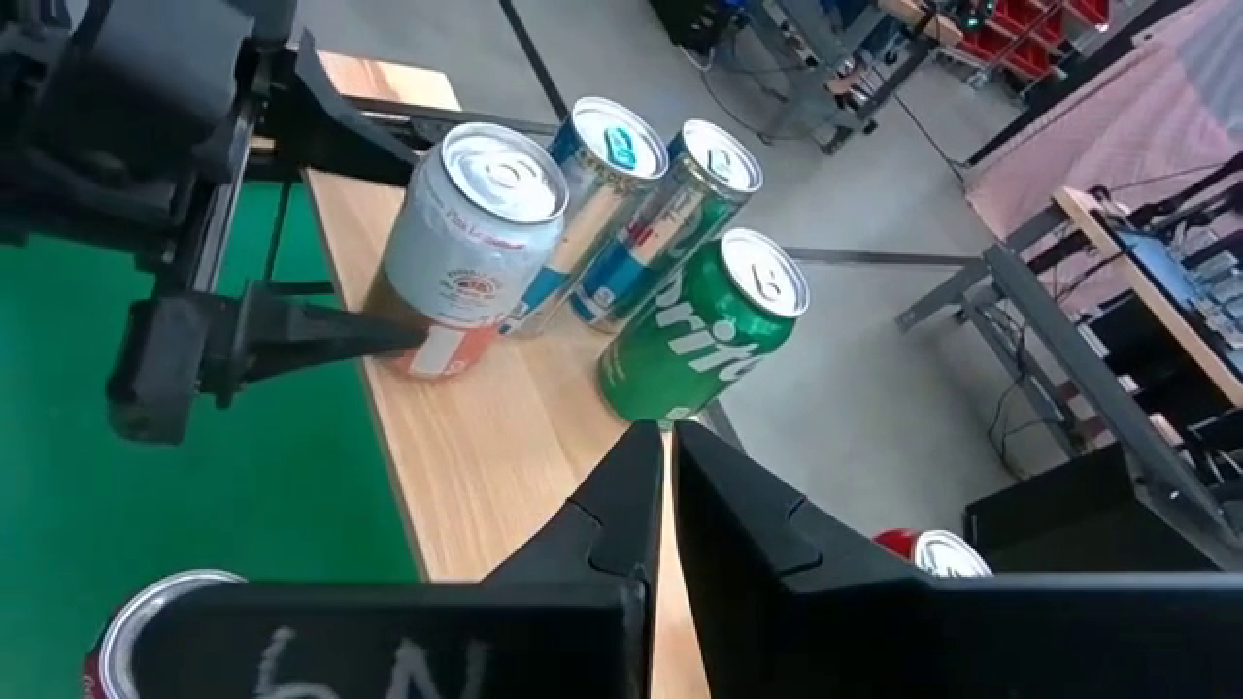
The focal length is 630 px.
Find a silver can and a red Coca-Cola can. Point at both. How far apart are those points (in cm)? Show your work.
Silver can: pixel (476, 230), depth ≈ 24.2 cm
Red Coca-Cola can: pixel (105, 666), depth ≈ 22.2 cm
Gap in the image plane ≈ 20.4 cm
Depth gap = 24.2 − 22.2 = 2.0 cm
Distance = √(gap in the image plane² + depth gap²) = √(20.4² + 2.0²) = 20.5 cm
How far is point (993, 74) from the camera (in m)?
6.258
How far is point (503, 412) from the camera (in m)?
0.337
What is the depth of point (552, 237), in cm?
26.0
